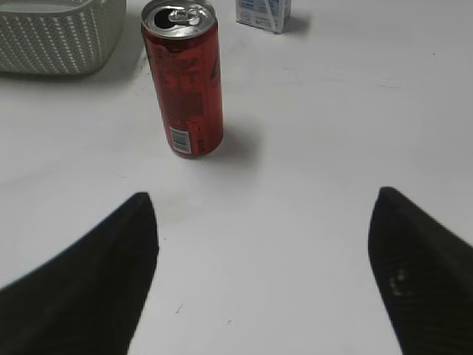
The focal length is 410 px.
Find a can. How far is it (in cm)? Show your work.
Position in the image: (179, 23)
Edges: (153, 77), (220, 73)
Span in the image = sqrt((220 - 153)**2 + (77 - 73)**2) = 67 px
Physical span ~ 5.1 cm
Distance from the camera = focal length * physical span / span in the image = 410 * 5.1 / 67 = 31.2 cm
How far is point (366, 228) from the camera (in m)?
0.347
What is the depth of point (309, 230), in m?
0.344
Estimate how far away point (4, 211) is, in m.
0.343
